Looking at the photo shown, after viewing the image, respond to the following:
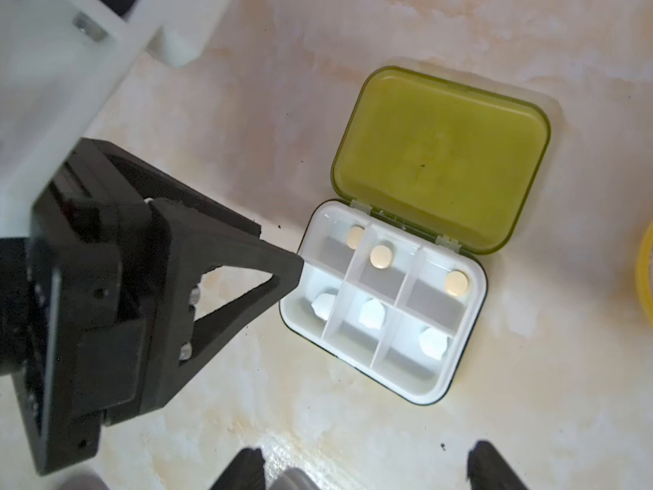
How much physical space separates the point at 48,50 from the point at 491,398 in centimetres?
19.9

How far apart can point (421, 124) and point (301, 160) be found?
7.4 cm

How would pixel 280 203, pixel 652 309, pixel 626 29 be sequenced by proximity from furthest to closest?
pixel 280 203 > pixel 626 29 > pixel 652 309

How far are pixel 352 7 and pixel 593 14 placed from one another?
0.132 metres

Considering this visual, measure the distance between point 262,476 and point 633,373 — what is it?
15.7cm

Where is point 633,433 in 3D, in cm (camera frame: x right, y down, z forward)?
(12.9, 7.4, 15.1)

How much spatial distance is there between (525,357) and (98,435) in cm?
16.7

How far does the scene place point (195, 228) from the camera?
0.135 meters

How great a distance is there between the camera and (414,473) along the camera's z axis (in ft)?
0.614

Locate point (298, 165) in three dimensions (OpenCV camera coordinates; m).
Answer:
(-0.016, -0.045, 0.241)

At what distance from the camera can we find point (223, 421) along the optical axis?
9.34 inches

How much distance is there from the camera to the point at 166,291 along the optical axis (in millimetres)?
131

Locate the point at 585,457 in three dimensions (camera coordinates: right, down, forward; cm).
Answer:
(11.2, 8.5, 15.7)

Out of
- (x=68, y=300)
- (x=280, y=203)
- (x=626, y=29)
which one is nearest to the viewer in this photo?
(x=68, y=300)

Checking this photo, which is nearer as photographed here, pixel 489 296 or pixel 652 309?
pixel 652 309

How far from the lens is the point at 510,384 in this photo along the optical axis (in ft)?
0.572

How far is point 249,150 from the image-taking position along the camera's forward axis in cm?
25.8

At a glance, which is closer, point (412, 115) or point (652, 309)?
point (652, 309)

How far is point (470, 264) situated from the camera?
0.585ft

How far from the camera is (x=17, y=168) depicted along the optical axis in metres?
0.114

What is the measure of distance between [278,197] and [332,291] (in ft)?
0.217

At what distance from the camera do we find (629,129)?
0.546 ft

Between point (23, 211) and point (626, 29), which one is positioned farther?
point (626, 29)
